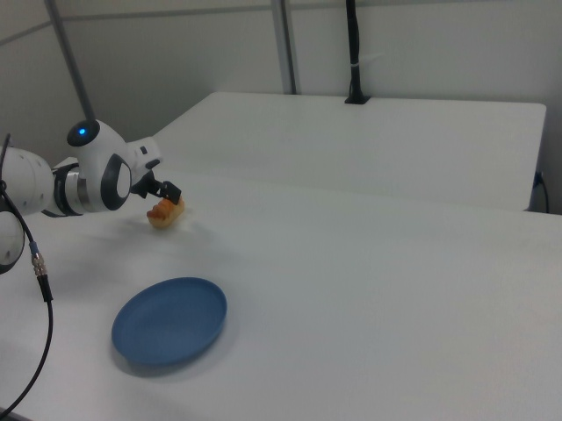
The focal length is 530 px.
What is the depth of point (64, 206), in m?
1.051
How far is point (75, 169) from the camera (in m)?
1.056
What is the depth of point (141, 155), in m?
1.158
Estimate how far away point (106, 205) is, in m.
1.042
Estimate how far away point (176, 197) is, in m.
1.274
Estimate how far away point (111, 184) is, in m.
1.034
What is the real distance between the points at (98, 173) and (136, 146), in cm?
16.1
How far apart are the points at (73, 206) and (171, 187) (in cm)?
25.9
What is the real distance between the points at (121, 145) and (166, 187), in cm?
17.7
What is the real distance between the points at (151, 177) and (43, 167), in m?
0.398
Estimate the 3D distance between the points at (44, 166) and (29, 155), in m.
0.027
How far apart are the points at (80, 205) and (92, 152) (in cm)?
10.9
